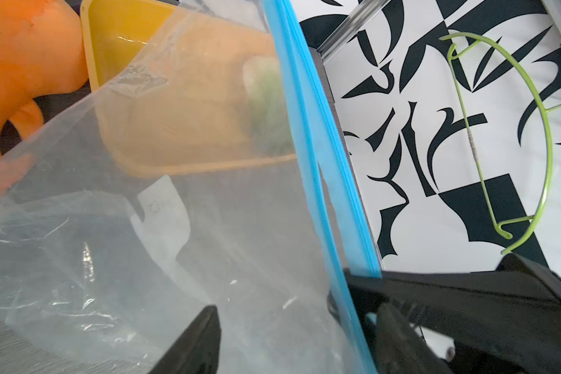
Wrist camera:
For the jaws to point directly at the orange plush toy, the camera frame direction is up.
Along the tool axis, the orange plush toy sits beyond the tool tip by 203 mm.
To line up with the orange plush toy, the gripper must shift left.
